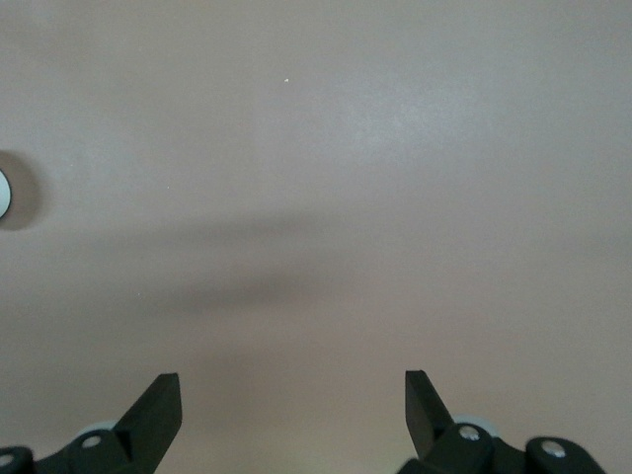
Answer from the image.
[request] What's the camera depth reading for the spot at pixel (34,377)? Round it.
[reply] The spot at pixel (34,377) sits about 64 cm away.
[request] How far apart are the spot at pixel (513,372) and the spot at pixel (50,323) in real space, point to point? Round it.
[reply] That's roughly 75 cm.
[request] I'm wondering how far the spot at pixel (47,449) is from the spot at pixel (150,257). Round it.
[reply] Just about 41 cm.
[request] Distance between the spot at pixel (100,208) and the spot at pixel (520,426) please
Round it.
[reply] Roughly 75 cm.
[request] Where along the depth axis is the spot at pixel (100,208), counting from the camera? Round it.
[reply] I'd say 58 cm.
